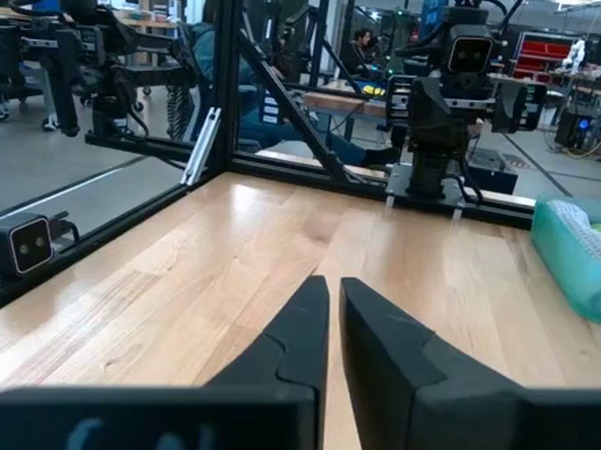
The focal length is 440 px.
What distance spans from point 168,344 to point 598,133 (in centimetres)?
598.1

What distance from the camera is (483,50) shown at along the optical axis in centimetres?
53.4

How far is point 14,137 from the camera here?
3.22 meters

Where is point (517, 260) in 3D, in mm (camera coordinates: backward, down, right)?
(-587, 48, 287)

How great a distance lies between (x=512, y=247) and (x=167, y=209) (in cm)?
48.7

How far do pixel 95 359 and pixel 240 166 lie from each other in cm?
53.2

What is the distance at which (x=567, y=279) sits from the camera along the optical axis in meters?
0.52

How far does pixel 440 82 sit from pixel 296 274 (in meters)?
0.30

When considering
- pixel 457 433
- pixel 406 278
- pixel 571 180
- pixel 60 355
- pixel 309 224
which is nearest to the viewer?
pixel 457 433

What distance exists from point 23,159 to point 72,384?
9.899 ft

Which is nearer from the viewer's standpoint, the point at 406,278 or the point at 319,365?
the point at 319,365

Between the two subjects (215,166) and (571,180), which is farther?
(571,180)

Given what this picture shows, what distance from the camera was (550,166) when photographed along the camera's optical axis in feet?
15.17

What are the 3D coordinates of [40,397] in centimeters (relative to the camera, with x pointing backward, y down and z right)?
(-3.5, 1.4, -2.1)

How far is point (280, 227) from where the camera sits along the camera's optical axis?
0.60 meters

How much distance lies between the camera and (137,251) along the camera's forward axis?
48.9cm

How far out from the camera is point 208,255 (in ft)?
1.64

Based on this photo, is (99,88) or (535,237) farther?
(99,88)

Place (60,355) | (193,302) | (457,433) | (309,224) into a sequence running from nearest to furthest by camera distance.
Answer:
(457,433)
(60,355)
(193,302)
(309,224)

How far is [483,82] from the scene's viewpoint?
54.3 centimetres

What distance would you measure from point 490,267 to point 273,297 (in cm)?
29.1

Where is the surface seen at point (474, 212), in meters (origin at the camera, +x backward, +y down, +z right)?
(-0.719, -0.021, 0.281)

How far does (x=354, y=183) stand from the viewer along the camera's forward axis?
76.0cm
